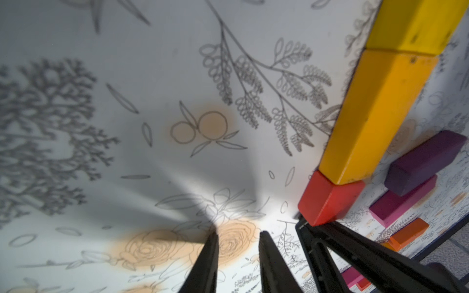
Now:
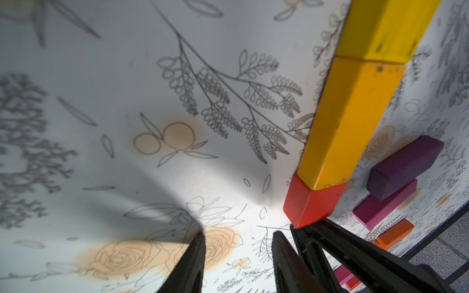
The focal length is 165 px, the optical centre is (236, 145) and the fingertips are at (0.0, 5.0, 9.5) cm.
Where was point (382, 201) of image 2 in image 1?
[401, 197]
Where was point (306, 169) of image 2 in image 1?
[329, 162]
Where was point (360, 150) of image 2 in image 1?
[385, 144]
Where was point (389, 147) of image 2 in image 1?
[409, 142]
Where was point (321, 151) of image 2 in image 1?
[347, 144]
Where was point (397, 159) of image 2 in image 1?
[418, 154]
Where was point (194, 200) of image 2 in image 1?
[221, 191]
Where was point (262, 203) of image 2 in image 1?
[284, 196]
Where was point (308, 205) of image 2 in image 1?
[329, 200]
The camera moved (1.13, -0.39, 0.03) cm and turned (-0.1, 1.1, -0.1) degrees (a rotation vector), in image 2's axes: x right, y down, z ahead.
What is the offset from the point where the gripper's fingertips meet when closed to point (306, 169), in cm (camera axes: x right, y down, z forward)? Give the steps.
Same point in image 1: (329, 162)
Lens distortion: small
With the camera's turn undone = (329, 162) rotated by (0.1, -1.1, 0.1) degrees = (325, 162)
Disparity in x = 325 - 306 = 19 px
Pixels from centre = 325 - 236 = 89 px
Depth = (focal length * move right - pixels from centre * move ahead) / disparity = (165 * 1.13 - 89 * 0.03) / 19 = (186.45 - 2.67) / 19 = 183.78 / 19 = 9.7 cm
Right of the camera = (x - centre x) * depth / focal length = (306 - 236) * 9.7 / 165 = 4.1 cm
Down from the camera = (y - centre y) * depth / focal length = (169 - 145) * 9.7 / 165 = 1.4 cm
Offset = (right, down, depth) - fingertips = (4.1, 1.4, 9.7) - (0.0, 5.0, 9.5) = (4.1, -3.6, 0.2) cm
Between the fingers? no
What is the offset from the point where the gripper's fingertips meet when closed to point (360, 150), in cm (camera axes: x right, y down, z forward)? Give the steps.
Same point in image 1: (385, 144)
Lens distortion: small
With the camera's turn undone = (385, 144) rotated by (0.1, -1.1, 0.1) degrees = (379, 144)
Disparity in x = 379 - 360 = 19 px
Pixels from centre = 379 - 236 = 143 px
Depth = (focal length * move right - pixels from centre * move ahead) / disparity = (165 * 1.13 - 143 * 0.03) / 19 = (186.45 - 4.29) / 19 = 182.16 / 19 = 9.6 cm
Right of the camera = (x - centre x) * depth / focal length = (360 - 236) * 9.6 / 165 = 7.2 cm
Down from the camera = (y - centre y) * depth / focal length = (150 - 145) * 9.6 / 165 = 0.3 cm
Offset = (right, down, depth) - fingertips = (7.2, 0.3, 9.6) - (0.0, 5.0, 9.5) = (7.2, -4.7, 0.1) cm
Between the fingers? no
